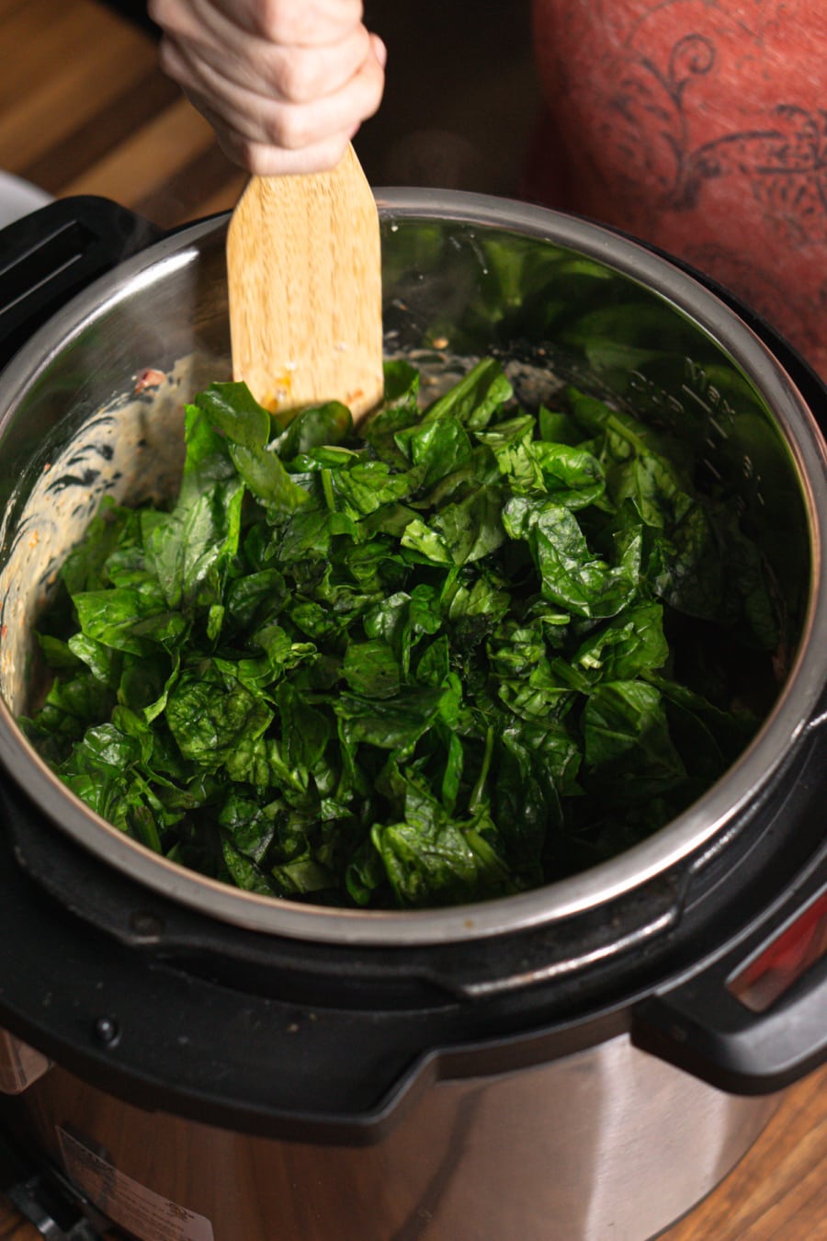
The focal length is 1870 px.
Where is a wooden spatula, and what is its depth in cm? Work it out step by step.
Pixel: (306, 290)
Edge pixels: (301, 174), (311, 403)
Size in pixels = √((311 - 301)² + (403 - 174)²) = 229 px
Actual size ≈ 8.0 cm
Distance from the camera = focal length × actual size / size in pixels = 1870 × 8.0 / 229 = 65.3 cm
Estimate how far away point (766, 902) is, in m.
0.526
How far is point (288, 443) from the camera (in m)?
0.679
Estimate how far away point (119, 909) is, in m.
0.516
